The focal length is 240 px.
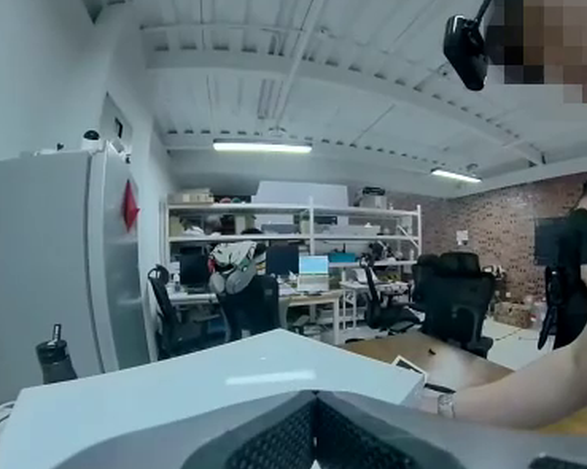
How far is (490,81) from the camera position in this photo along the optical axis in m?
1.823

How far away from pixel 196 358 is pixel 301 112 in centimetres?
309.0

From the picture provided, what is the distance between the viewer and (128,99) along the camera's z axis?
1465 mm

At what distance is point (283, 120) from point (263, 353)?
3.220m

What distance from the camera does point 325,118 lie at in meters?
3.026

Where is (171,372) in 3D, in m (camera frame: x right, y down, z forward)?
(-0.175, 0.186, 0.281)

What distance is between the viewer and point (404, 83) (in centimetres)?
219.3

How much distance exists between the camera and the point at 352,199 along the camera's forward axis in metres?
4.377

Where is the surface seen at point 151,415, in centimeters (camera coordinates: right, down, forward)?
(-15.0, 17.8, 18.4)

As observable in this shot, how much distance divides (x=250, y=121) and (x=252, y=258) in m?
2.328

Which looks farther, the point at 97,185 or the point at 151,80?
the point at 151,80

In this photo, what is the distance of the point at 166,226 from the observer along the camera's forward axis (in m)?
2.978

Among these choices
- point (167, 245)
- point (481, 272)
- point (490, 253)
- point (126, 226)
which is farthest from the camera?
point (490, 253)

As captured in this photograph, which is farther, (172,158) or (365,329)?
(172,158)

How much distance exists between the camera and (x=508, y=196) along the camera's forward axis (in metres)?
3.532

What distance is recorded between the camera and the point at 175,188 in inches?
152.85

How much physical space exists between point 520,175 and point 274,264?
176.56 inches

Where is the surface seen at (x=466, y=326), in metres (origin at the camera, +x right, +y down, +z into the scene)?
(1.164, 0.585, 1.291)

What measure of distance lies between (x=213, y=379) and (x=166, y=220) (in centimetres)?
314.8

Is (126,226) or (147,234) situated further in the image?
(147,234)

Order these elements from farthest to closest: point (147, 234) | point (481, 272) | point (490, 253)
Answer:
point (490, 253)
point (147, 234)
point (481, 272)

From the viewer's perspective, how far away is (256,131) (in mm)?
3350

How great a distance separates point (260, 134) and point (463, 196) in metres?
4.250
